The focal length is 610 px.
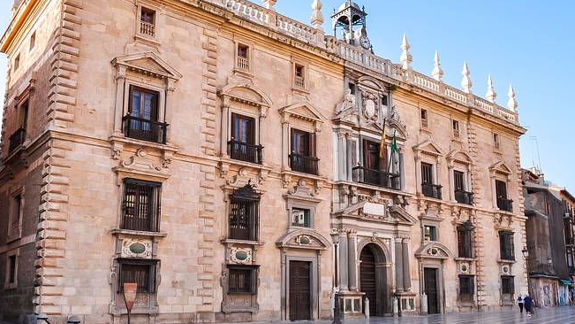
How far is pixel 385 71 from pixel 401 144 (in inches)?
146

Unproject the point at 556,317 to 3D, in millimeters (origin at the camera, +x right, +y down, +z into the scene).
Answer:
(12387, 7150, 28307)

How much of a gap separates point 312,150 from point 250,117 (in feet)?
11.2

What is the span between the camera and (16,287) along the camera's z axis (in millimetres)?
19991

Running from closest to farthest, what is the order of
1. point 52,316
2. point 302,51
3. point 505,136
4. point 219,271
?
point 52,316, point 219,271, point 302,51, point 505,136

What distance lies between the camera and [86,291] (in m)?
18.1

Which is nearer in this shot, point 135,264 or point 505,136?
point 135,264

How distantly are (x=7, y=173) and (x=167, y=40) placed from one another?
807 centimetres

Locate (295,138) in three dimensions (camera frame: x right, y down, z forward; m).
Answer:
(0.33, -0.97, 25.35)

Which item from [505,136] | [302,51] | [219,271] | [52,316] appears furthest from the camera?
[505,136]

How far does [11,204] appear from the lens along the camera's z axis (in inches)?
874

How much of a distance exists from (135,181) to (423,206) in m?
15.9

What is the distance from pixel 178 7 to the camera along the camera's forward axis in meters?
21.8

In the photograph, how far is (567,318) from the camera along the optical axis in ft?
90.7

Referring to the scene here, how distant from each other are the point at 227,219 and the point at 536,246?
100ft

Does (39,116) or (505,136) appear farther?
(505,136)

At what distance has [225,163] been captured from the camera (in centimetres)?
2207

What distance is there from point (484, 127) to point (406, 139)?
27.5ft

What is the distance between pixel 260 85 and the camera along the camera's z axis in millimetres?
24163

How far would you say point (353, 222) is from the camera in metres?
26.4

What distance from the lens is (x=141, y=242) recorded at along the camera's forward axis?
19470 mm

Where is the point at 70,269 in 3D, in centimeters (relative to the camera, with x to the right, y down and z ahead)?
(-636, 314, 1786)
